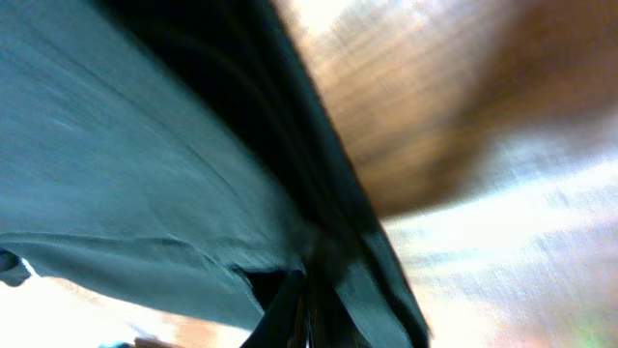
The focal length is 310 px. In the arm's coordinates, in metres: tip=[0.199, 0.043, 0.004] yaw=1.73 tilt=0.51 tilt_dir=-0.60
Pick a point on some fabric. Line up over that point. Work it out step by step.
Fabric: at (179, 185)
Where the gripper would land: (317, 259)
Offset right in the image ≈ -0.054 m
Offset up in the image ≈ 0.010 m
Image right, in the arm's axes = (cos(yaw), sin(yaw)) = (cos(1.73), sin(1.73)) = (-0.159, 0.987)
Image up, in the arm's axes = (-sin(yaw), cos(yaw)) = (-0.987, -0.159)
Move = offset right * image right + offset up * image up = -0.054 * (-0.159, 0.987) + 0.010 * (-0.987, -0.159) = (-0.001, -0.055) m
New position = tip + move = (0.199, 0.043) + (-0.001, -0.055) = (0.198, -0.012) m
Length of the move = sqrt((-0.001)^2 + (-0.055)^2) = 0.055 m
Lined up before moving (within 0.02 m)? 0.055 >= 0.02, so no
